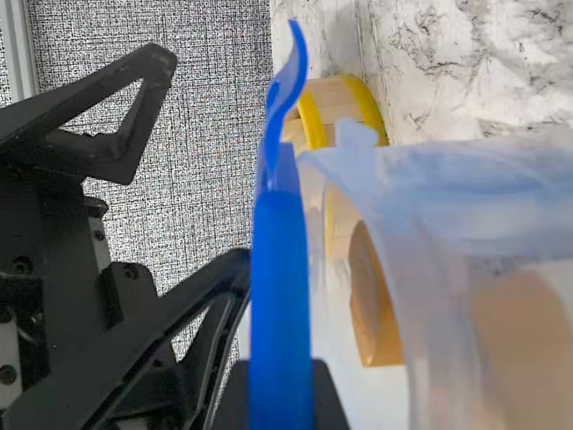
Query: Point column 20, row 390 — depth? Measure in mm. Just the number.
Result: 155
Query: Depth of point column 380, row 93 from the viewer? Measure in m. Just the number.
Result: 0.371
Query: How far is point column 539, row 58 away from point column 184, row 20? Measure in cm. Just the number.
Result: 65.0
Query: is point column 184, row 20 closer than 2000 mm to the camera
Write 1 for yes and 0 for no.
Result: 1
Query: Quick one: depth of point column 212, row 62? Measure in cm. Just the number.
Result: 77.0
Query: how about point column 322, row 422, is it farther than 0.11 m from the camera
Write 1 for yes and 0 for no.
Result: 0
